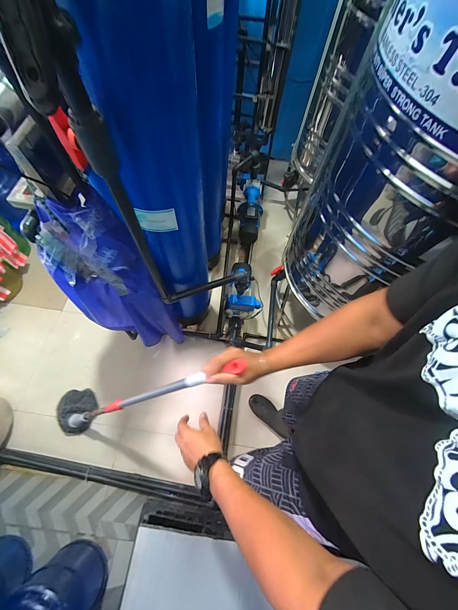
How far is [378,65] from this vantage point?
568mm

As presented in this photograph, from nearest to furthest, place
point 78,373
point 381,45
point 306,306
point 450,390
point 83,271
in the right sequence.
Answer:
point 450,390, point 381,45, point 83,271, point 306,306, point 78,373

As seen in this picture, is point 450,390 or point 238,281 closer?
point 450,390

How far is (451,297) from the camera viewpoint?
0.261 meters

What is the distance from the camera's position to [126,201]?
1.810ft

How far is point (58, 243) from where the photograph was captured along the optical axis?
0.666 meters

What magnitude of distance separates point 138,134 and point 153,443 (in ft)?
4.431

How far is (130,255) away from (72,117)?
0.456 meters

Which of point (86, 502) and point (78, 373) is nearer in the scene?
point (86, 502)

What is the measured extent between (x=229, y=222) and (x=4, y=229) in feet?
4.610

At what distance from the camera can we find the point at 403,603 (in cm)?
19.1

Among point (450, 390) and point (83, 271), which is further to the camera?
point (83, 271)

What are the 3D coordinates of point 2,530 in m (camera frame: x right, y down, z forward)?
(-1.005, 1.005, 1.097)

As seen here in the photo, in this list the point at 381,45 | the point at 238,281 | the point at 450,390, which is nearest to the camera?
the point at 450,390

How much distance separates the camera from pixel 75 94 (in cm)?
34.9

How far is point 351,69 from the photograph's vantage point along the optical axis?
115.1 cm

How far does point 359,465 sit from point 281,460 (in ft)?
1.283

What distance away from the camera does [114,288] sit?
95.6cm

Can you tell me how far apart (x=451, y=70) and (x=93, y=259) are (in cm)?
92.1

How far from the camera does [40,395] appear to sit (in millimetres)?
1370

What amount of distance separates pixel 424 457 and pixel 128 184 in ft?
2.355

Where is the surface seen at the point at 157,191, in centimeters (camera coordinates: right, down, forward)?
(-19.0, -30.3, 65.8)

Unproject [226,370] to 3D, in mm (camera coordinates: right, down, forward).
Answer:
(-5, 140, 528)
